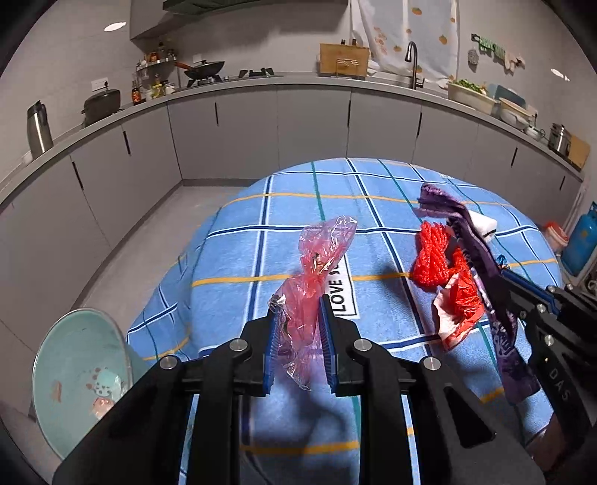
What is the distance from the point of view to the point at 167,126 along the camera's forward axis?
130.8 centimetres

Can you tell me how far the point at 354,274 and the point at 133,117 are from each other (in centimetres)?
152.5

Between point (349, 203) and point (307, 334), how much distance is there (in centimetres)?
25.6

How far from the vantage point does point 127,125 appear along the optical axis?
945 mm

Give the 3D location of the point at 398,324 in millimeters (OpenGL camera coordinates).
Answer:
(93, -74, -195)

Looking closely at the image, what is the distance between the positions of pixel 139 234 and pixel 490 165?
2.450 metres

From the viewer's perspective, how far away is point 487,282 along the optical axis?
12.3cm

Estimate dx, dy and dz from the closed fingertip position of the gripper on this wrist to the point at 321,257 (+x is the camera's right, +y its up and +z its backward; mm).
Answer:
(16, 26, -33)

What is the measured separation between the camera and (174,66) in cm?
143.8

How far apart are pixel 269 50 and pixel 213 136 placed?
884 millimetres

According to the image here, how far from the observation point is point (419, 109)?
1049 millimetres

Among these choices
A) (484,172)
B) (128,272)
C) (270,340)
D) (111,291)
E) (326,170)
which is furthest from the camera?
(484,172)

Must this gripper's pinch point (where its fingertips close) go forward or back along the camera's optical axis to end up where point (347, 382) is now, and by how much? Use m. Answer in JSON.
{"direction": "back", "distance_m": 0.066}

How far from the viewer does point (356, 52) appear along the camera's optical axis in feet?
3.916

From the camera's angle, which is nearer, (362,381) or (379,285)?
(362,381)

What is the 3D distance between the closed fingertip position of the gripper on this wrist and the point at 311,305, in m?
0.008

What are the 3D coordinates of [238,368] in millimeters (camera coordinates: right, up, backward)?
(-21, -43, -70)

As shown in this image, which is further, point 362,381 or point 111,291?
point 111,291

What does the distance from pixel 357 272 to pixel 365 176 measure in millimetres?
240

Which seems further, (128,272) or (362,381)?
(128,272)

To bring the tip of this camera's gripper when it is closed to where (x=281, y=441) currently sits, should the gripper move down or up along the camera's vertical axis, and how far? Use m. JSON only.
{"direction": "down", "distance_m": 0.096}

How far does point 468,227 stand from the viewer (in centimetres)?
13.3

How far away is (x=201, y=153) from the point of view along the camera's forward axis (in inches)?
58.32

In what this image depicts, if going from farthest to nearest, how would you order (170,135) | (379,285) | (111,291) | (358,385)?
(170,135) > (111,291) > (379,285) > (358,385)

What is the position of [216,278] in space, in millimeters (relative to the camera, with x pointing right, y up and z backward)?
(-87, -35, -230)

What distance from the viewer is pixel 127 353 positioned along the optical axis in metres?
0.168

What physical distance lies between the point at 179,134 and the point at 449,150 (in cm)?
187.9
